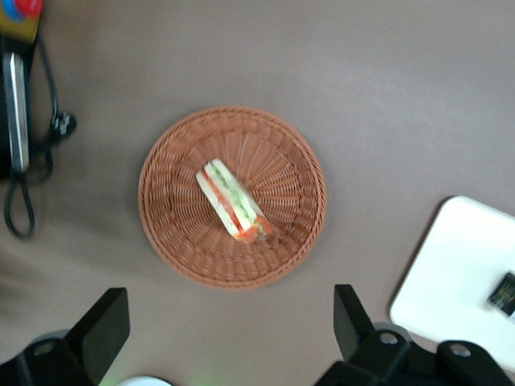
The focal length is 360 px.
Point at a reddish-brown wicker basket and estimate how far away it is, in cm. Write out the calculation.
Position in the image: (262, 150)
Endpoints: (139, 198), (325, 198)
Apparent size = 325 - 139 = 186 px
Real size ≈ 29.0 cm
Distance from the camera = focal length × real size / apparent size = 360 × 29.0 / 186 = 56.1 cm
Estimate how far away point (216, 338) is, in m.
0.650
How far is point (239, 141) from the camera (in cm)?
58.1
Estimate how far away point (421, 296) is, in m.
0.649
